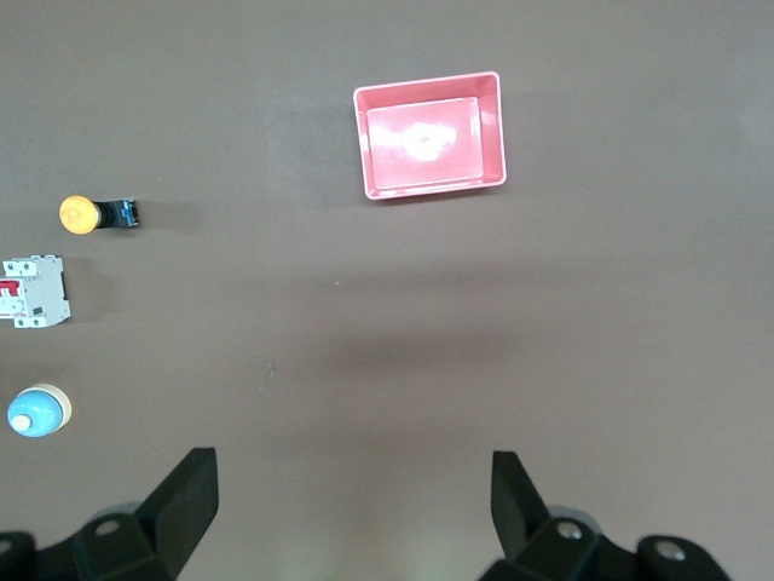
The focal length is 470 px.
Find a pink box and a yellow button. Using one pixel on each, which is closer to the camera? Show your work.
Pink box: pixel (431, 132), depth ~ 53.1 cm
Yellow button: pixel (79, 214), depth ~ 46.8 cm
Comparison: 46.8 < 53.1
Closer to the camera: yellow button
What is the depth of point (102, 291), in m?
0.565
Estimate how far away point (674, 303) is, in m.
0.575
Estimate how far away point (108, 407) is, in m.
0.596
